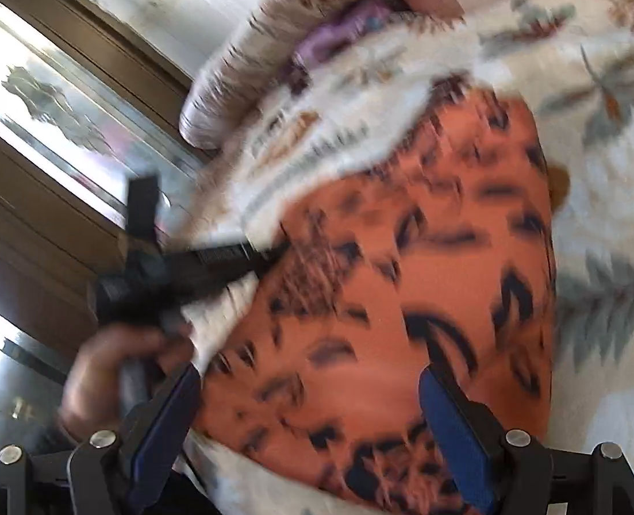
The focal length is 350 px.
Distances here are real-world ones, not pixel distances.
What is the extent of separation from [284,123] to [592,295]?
1.940 ft

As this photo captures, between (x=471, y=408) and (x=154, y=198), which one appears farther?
(x=154, y=198)

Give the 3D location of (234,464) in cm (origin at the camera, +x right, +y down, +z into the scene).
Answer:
(-6.9, 17.5, 25.7)

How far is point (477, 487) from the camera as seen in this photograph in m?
0.066

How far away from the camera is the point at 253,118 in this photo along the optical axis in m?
0.779

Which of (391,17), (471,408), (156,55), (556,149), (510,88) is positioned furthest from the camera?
(156,55)

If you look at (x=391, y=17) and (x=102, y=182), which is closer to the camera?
(x=391, y=17)

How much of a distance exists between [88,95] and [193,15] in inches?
17.83

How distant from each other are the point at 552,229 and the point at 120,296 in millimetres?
284

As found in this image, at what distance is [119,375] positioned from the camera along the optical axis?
0.199 metres

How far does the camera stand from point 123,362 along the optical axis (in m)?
0.199

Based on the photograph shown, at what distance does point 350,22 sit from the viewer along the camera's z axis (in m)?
0.543

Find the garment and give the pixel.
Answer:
[421, 280]

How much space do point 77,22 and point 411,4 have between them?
1.121 metres

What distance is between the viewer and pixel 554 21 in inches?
11.83

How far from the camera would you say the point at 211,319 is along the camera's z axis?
1.319 ft

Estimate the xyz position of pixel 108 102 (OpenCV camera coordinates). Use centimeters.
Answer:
(-68.7, -52.7, 95.1)

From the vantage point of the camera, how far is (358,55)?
1.891 feet
